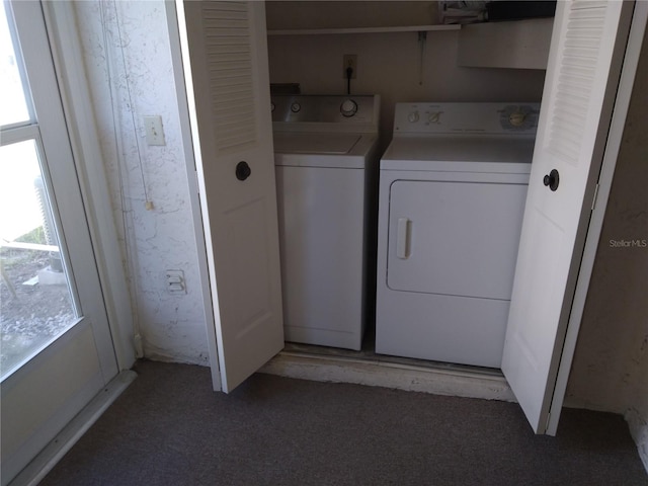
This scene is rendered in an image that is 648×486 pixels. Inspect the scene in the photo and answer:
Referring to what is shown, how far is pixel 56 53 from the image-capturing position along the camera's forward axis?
1632mm

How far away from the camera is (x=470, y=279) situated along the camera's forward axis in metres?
1.87

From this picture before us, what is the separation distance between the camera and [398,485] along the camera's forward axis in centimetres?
155

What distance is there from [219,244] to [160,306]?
631mm

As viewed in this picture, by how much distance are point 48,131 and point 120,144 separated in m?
0.25

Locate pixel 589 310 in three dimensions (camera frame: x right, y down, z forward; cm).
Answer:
(96, 24, 170)

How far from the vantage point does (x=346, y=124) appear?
2293mm

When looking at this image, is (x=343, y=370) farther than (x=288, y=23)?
No

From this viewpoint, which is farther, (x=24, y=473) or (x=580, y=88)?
(x=24, y=473)

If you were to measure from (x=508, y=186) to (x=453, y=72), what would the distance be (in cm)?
90

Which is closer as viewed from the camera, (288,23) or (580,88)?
(580,88)

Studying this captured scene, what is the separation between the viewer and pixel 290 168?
188 centimetres

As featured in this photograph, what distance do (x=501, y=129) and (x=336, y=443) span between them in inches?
60.9

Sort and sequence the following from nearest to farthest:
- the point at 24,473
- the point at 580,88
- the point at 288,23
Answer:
the point at 580,88 → the point at 24,473 → the point at 288,23

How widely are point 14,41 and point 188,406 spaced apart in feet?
4.75

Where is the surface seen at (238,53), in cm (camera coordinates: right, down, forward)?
(-28, -63, 156)

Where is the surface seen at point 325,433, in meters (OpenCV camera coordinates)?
(0.01, 0.72, 1.77)

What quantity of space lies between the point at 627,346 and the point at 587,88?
986mm

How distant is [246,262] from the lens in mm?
1801

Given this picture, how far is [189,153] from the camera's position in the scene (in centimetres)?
151

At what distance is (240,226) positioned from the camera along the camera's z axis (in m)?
1.73

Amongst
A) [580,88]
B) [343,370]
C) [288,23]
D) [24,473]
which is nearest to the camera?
[580,88]

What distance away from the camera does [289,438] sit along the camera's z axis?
175 centimetres
